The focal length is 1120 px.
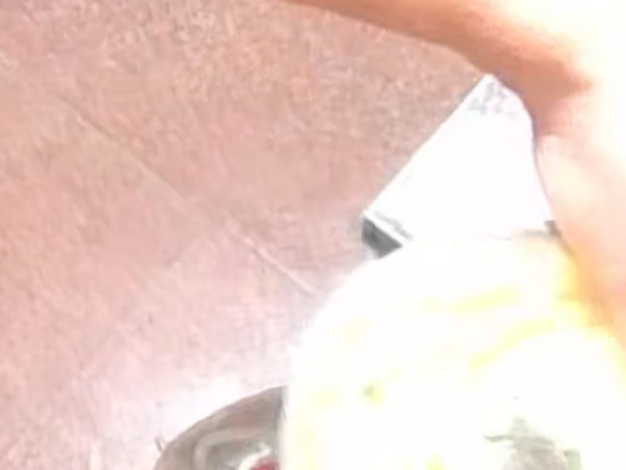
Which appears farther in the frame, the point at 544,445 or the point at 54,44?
the point at 54,44

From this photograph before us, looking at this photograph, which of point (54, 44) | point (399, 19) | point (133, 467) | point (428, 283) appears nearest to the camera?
point (399, 19)

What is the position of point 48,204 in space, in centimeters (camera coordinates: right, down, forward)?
(-35.1, -4.0, 148.7)

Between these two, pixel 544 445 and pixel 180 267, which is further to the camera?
pixel 180 267

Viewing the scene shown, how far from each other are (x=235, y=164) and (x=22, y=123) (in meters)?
0.290

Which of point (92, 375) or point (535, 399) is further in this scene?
point (92, 375)

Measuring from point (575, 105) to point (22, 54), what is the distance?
1.321 m

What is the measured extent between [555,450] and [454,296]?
7.3 cm

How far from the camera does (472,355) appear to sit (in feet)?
1.207

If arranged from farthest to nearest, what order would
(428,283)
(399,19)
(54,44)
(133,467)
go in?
(54,44)
(133,467)
(428,283)
(399,19)

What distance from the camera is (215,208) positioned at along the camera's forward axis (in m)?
1.511

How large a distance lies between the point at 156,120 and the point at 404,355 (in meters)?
1.191

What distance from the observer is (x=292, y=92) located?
5.109ft

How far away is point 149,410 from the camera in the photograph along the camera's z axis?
140.5 centimetres

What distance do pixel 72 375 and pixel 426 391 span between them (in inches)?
44.19

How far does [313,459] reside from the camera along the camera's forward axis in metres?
0.349

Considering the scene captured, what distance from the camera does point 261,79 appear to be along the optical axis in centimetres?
154.8

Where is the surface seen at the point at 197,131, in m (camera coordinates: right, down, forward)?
(-0.156, -0.140, 1.524)

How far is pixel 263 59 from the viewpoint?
5.071 ft

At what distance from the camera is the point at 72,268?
146.7 cm

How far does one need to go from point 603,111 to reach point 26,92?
131.5 centimetres

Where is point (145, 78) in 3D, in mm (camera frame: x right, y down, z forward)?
(-223, -209, 1508)

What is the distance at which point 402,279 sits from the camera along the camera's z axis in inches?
13.80
